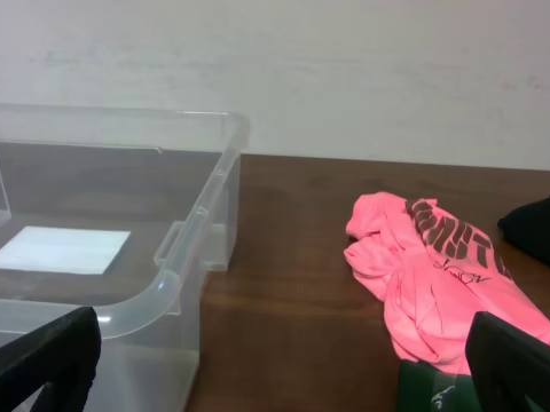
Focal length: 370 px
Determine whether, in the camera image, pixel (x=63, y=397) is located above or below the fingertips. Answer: below
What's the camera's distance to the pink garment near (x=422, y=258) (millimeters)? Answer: 328 mm
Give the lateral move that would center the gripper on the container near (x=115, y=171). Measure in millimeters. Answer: left: 184 mm
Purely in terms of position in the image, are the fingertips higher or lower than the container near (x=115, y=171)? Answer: lower
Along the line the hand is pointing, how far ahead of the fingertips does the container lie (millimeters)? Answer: 308 mm
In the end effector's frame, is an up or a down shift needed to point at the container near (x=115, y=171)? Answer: down
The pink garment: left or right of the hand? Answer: right
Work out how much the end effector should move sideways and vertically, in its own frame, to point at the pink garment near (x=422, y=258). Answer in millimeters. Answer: right: 122 mm, down: 108 mm
